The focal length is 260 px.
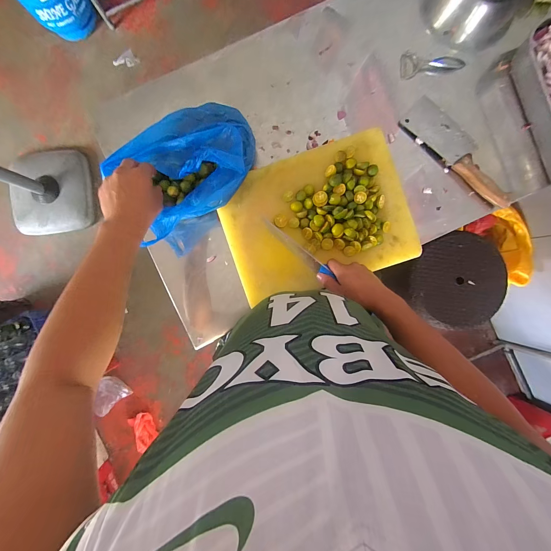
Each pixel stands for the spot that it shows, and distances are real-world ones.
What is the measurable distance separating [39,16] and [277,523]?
6.452 feet

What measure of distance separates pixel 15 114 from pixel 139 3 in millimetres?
862

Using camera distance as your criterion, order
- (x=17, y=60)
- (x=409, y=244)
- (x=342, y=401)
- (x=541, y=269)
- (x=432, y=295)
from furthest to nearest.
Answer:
1. (x=17, y=60)
2. (x=541, y=269)
3. (x=432, y=295)
4. (x=409, y=244)
5. (x=342, y=401)

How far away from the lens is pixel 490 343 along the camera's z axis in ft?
4.33

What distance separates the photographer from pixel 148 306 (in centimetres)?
144.6

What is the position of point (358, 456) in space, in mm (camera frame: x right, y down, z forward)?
(51, 113, 161)

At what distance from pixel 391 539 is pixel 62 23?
2.02 meters

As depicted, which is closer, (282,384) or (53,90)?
(282,384)

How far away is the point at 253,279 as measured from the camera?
57.9 cm

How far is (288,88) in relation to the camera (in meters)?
0.59

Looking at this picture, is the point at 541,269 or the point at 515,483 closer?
the point at 515,483

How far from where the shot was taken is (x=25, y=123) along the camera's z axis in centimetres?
137.9

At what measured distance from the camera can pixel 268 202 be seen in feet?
1.88

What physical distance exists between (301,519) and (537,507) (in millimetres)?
122

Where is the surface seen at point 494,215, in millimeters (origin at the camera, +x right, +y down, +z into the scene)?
(847, -232, 1003)

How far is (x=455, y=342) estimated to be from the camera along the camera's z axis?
53.14 inches

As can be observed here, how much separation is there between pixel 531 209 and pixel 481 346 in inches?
28.71

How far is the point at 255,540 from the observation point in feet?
0.42

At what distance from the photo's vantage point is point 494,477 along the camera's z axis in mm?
144

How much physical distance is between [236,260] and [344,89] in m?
0.46

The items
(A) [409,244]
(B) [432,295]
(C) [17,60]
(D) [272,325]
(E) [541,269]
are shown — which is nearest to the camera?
(D) [272,325]

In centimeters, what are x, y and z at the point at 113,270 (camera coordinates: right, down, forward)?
(-23.6, -0.8, 37.6)

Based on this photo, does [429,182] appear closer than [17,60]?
Yes
